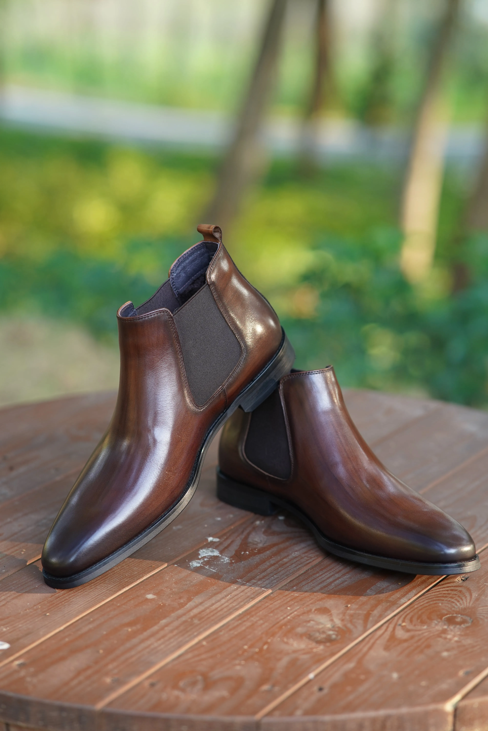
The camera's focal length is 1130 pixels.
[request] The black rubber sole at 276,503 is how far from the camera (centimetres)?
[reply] 106.4cm from the camera.
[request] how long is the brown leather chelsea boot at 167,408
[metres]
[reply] 0.316m.
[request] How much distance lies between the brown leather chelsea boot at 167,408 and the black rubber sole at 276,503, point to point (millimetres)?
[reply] Roughly 151mm in a straight line.
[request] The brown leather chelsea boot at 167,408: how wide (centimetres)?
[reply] Close to 9.3cm.
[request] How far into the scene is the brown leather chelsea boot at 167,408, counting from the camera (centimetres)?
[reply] Maybe 99.3cm.
